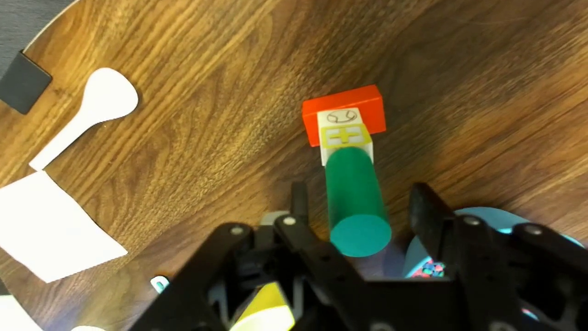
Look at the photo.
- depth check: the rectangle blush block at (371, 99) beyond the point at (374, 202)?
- Yes
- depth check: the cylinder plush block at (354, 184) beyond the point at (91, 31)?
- No
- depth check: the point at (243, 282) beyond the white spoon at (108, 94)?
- No
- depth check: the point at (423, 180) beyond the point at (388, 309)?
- Yes
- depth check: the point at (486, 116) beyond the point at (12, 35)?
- No
